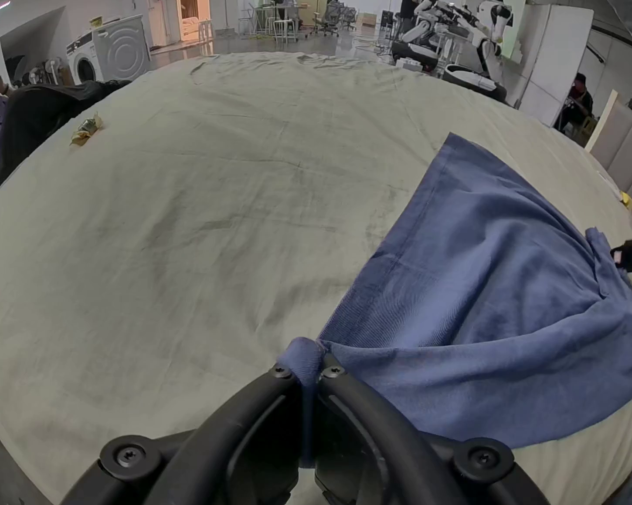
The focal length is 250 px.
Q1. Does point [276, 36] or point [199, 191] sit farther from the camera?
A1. Point [276, 36]

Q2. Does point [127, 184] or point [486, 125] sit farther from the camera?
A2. Point [486, 125]

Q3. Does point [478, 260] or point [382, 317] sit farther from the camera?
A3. Point [478, 260]

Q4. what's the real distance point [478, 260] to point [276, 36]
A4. 546.4 cm

